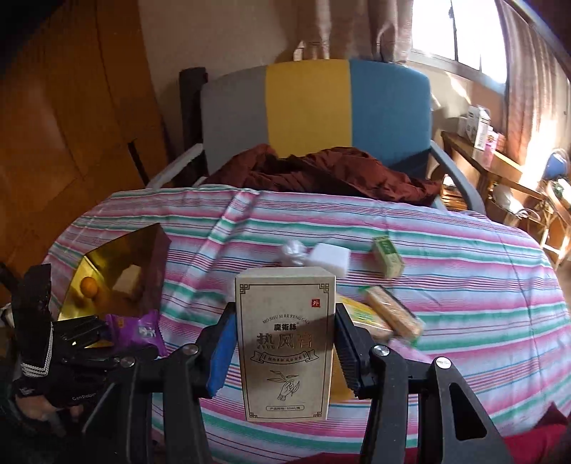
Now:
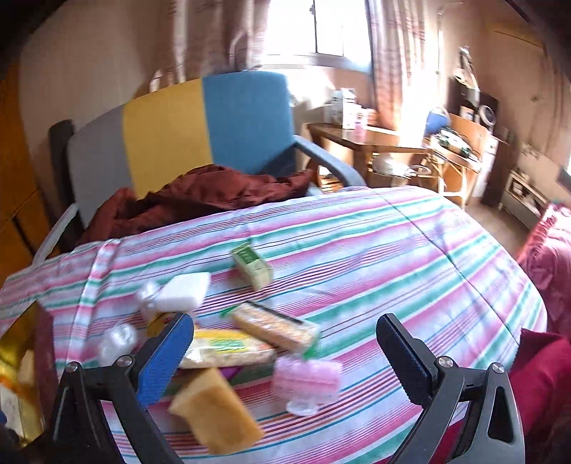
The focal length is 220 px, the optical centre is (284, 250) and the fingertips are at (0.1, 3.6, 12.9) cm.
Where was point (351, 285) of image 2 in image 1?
[454, 301]
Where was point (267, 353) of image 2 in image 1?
[386, 332]
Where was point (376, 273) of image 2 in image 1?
[474, 300]
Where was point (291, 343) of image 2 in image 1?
[405, 330]
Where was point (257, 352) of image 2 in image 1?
[380, 329]
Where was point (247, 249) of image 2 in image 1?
[388, 241]
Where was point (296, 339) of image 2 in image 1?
[409, 329]
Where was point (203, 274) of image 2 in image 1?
[345, 250]
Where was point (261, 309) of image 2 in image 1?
[389, 295]
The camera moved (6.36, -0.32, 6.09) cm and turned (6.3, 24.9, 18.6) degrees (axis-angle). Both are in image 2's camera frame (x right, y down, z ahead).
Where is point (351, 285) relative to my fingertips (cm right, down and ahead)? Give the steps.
Match in image 1: (454, 301)
Lens distortion: too large to triangulate
Depth by eye ≈ 30.5 cm
Right of the camera ≈ 9.7 cm
Down from the camera ≈ 5.0 cm
Offset = (right, down, depth) − fingertips = (9.7, 5.0, 30.5) − (0.1, 3.6, 12.9) = (9.6, 1.4, 17.6) cm
If I closed now, would that point be between the fingertips? no
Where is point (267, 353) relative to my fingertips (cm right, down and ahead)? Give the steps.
Match in image 1: (386, 332)
Lens distortion: too large to triangulate
Depth by eye ≈ 20.0 cm
Right of the camera ≈ -1.7 cm
Down from the camera ≈ 10.2 cm
Offset = (right, down, depth) − fingertips = (-1.7, 10.2, 20.0) − (0.1, 3.6, 12.9) = (-1.8, 6.6, 7.1) cm
If I closed now, would that point be between the fingertips? no
